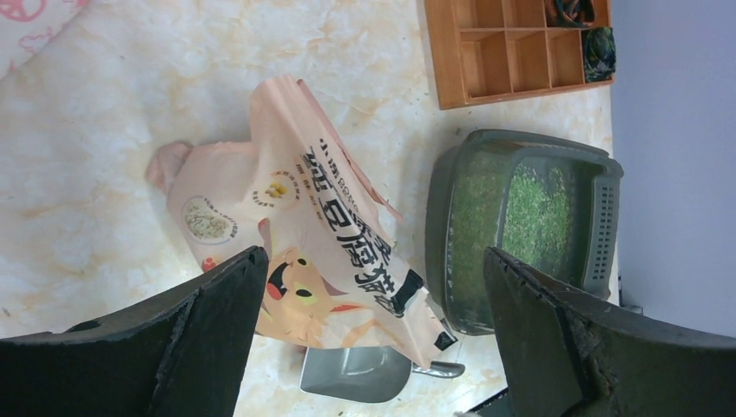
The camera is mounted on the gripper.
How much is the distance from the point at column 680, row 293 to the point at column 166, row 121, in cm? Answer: 92.8
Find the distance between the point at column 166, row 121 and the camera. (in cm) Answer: 34.5
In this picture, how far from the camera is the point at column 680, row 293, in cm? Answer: 73.8
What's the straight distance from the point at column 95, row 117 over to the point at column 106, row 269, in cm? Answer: 13.3
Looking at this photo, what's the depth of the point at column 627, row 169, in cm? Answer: 77.7
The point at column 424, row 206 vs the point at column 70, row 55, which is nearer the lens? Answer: point at column 70, row 55
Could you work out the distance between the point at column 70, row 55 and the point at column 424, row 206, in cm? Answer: 39.4
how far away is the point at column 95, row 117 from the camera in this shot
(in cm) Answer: 31.8
